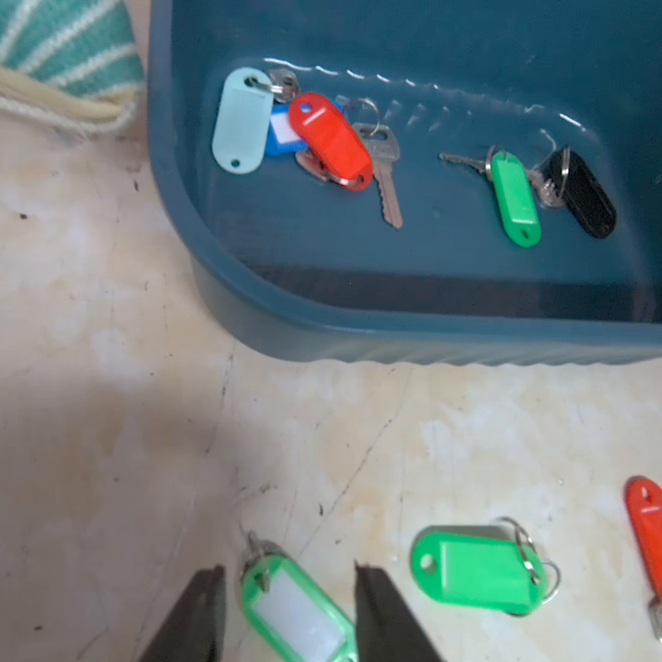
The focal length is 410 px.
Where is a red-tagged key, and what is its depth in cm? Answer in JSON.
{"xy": [318, 122], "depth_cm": 18.3}
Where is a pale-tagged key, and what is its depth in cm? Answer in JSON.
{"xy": [383, 147], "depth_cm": 19.6}
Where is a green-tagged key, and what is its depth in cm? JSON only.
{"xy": [298, 619], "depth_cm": 13.3}
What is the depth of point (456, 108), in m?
0.216
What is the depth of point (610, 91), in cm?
21.3
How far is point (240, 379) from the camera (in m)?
0.154
